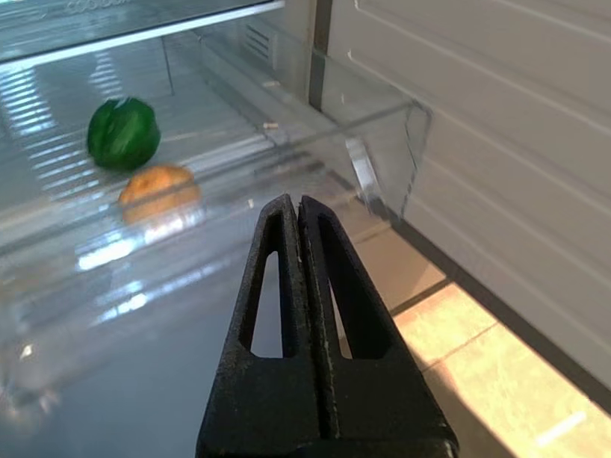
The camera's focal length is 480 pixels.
Prompt: How much jaw opening does the pepper at (122,127) require? (in meters)
Response: Maybe 0.082 m.

Prompt: What depth does the camera see the pepper at (122,127) at? (in meters)
Response: It's 0.554 m away.

